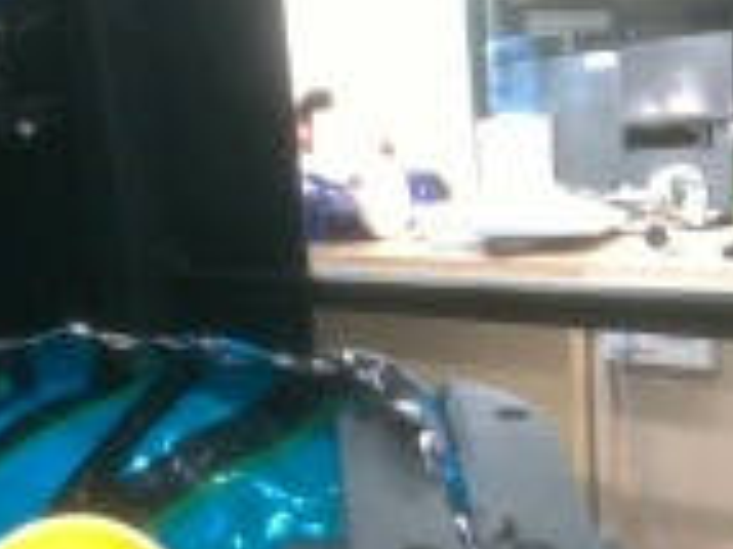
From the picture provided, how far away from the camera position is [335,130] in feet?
7.288

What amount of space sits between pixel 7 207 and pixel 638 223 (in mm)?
999

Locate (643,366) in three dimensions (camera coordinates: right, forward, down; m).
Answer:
(0.398, 1.620, 0.136)

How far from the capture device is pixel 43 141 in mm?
1479

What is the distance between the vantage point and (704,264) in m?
1.466

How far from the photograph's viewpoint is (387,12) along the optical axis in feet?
13.043

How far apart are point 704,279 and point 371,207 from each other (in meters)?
0.924

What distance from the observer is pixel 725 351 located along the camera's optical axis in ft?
5.055

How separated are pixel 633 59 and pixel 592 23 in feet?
1.509

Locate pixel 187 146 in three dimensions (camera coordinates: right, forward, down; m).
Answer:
(-0.234, 1.473, -0.163)

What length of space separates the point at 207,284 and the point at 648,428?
680mm

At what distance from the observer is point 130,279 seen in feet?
4.904

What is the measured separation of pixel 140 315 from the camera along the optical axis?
4.933 ft

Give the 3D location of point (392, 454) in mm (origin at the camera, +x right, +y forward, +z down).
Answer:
(2, 104, 17)

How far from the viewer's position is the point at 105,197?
58.76 inches

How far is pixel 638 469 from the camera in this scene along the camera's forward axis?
1663mm
